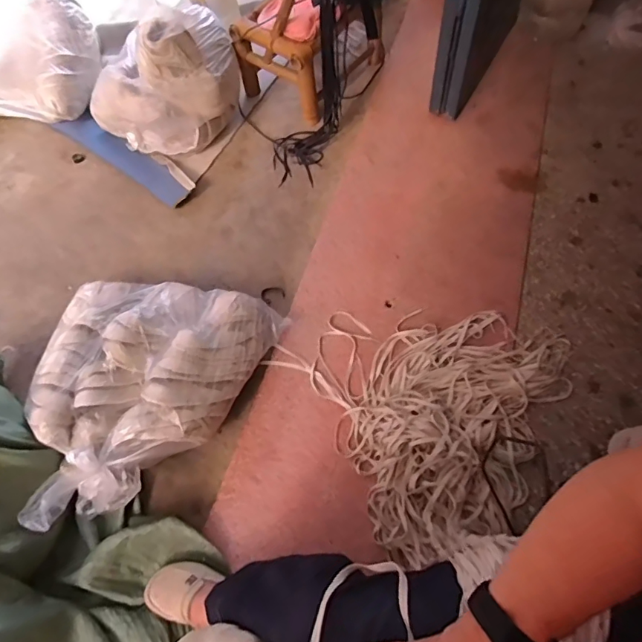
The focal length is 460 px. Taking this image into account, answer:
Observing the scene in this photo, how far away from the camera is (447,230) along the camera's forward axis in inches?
45.14

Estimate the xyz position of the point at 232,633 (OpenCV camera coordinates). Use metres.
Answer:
(-0.102, 0.358, 0.576)

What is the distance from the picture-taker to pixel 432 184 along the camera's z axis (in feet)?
4.106

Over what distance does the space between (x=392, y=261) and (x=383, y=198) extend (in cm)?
20.8

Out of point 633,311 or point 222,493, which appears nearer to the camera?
point 222,493

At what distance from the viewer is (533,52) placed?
1.407 metres

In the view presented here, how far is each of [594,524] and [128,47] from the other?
146.3cm

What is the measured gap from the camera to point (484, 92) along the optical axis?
4.436ft

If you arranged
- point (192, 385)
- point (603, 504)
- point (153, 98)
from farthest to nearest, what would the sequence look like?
1. point (153, 98)
2. point (192, 385)
3. point (603, 504)

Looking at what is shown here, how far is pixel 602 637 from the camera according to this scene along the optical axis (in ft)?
1.378

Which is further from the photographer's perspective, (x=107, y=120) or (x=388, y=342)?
(x=107, y=120)

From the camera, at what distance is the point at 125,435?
33.25 inches

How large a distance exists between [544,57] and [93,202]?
1.481m

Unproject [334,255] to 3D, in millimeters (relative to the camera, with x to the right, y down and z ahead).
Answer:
(34, -162, 1129)

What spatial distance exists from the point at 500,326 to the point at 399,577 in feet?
2.198

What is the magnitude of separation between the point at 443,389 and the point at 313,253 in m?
0.443

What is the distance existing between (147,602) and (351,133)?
1.195 meters

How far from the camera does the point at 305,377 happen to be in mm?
1020

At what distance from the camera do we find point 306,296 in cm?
109.9

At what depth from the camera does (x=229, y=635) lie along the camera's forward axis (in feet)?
1.884

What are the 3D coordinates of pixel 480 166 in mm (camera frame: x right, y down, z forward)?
(451, -438, 1273)

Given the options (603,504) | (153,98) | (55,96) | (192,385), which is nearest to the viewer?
(603,504)

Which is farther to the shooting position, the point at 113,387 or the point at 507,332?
the point at 507,332
